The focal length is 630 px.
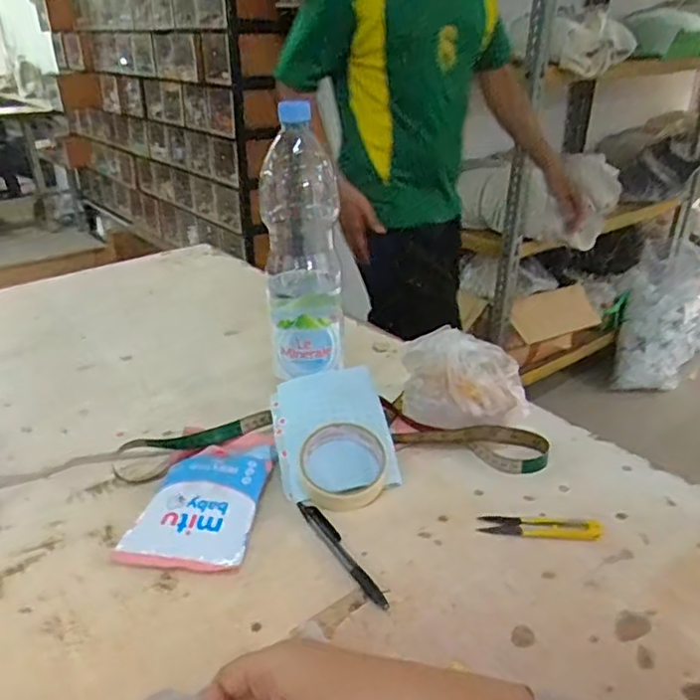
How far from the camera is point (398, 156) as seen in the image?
1302 millimetres

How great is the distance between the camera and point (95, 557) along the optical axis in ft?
1.768

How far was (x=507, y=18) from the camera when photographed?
157.5cm

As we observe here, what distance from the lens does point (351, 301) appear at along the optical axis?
1529 mm

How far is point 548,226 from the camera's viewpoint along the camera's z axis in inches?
65.29

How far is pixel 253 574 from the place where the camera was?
0.521m

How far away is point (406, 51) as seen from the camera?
4.034 feet

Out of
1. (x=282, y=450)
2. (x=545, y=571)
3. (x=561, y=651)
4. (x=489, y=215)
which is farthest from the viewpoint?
(x=489, y=215)

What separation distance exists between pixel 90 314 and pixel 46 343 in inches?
4.12

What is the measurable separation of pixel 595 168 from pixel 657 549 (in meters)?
1.673

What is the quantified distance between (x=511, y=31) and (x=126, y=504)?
1.493 m

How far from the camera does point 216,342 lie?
89.1 cm

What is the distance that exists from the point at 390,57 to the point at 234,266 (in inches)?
20.32

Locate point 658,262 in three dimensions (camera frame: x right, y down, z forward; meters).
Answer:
(1.042, -0.297, 2.133)

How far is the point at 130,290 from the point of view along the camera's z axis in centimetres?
110.0

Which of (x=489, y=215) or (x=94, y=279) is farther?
(x=489, y=215)

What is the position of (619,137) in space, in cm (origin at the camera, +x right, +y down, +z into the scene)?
(102.2, -80.4, 239.4)

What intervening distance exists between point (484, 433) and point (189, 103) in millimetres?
2158

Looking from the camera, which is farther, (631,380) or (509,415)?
(631,380)

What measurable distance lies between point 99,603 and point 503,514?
0.350 meters

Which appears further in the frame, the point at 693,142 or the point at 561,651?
the point at 693,142

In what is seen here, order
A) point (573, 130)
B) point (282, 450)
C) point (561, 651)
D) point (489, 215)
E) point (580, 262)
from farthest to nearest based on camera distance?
1. point (573, 130)
2. point (580, 262)
3. point (489, 215)
4. point (282, 450)
5. point (561, 651)

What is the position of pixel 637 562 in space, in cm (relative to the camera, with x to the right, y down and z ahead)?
(24.0, 17.7, 52.7)
